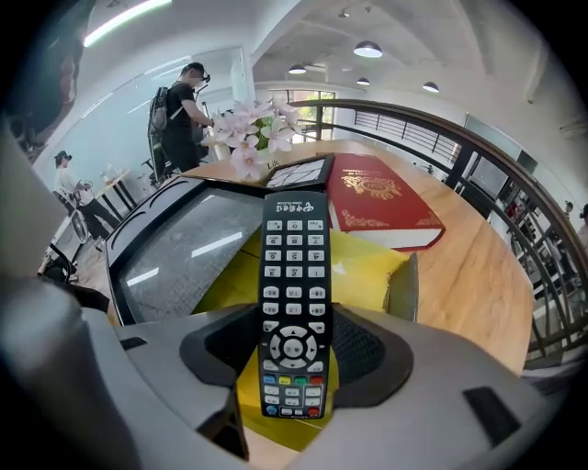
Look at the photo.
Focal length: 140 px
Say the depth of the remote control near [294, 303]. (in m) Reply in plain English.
The estimated depth of the remote control near [294, 303] from the camera is 0.086 m.
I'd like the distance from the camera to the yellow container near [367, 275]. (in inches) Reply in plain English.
In this image, the depth of the yellow container near [367, 275] is roughly 6.3 in.
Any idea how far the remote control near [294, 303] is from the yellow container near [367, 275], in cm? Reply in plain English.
In the real scene, the remote control near [294, 303] and the yellow container near [367, 275] are separated by 11.7 cm, point to point.
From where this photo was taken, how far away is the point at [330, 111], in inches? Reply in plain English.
The point at [330, 111] lies at roughly 200.9 in from the camera.
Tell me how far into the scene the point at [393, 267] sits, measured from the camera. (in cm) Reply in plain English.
The camera is separated from the point at [393, 267] by 14.2 cm.
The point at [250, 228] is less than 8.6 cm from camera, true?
no
